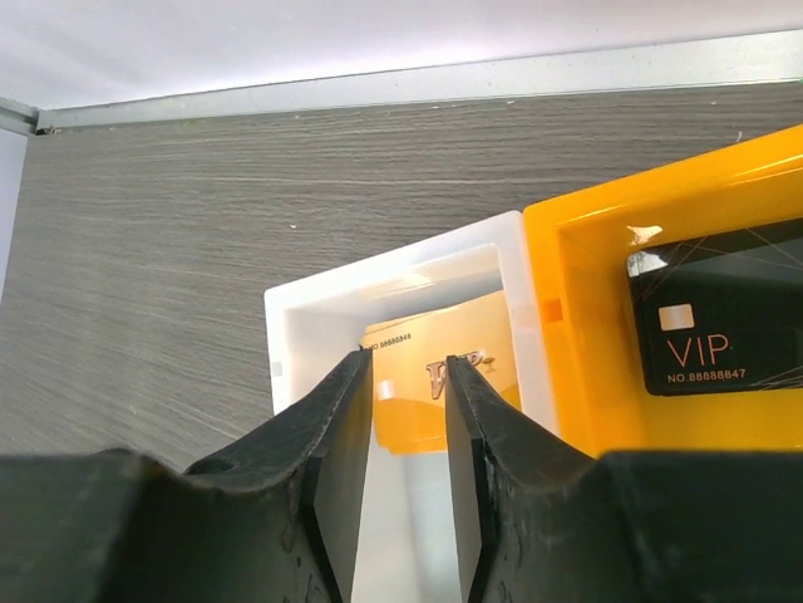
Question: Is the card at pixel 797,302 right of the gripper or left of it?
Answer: right

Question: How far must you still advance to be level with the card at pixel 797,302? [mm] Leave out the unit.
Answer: 30

